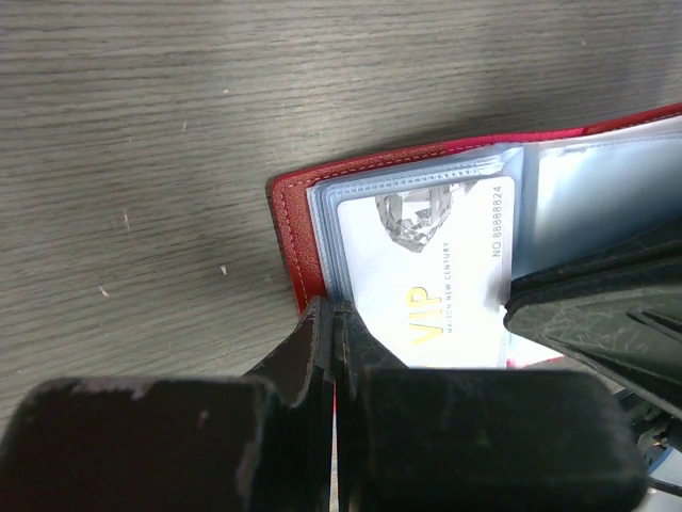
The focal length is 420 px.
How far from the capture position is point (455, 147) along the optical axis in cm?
13.2

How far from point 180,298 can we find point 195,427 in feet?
0.35

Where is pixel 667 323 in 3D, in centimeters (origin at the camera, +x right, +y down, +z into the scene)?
(9.7, 1.9, 12.3)

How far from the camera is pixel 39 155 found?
0.332ft

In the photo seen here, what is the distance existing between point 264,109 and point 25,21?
2.21 inches

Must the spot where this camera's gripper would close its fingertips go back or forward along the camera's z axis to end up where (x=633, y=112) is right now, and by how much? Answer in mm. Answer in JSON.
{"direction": "forward", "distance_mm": 40}

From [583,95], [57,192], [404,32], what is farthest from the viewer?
[583,95]

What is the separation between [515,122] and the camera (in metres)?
0.16

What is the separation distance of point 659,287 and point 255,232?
0.391 ft

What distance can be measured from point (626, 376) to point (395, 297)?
7.8 centimetres

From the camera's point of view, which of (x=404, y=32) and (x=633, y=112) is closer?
(x=404, y=32)

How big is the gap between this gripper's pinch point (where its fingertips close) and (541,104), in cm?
11.5

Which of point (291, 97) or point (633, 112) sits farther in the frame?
point (633, 112)

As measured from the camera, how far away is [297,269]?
14.0cm

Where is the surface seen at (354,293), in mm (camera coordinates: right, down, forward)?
(4, 12, 138)

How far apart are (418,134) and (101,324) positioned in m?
0.12

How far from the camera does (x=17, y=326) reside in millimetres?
114

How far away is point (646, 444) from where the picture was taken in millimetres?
346

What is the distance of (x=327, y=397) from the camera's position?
7.5 cm

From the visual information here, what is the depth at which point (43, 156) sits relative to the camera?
102 mm

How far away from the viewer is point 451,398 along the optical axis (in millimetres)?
33

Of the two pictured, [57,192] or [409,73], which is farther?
[409,73]

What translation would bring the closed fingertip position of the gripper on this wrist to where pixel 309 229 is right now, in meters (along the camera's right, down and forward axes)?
(-0.007, -0.027, -0.016)

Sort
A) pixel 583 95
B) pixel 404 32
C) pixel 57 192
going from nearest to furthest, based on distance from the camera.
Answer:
1. pixel 57 192
2. pixel 404 32
3. pixel 583 95

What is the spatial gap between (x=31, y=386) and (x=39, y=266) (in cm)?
3.9

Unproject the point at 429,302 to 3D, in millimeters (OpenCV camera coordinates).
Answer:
(30, 15, 141)

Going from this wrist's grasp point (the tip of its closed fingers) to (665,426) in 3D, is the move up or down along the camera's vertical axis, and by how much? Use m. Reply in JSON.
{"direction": "down", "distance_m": 0.117}
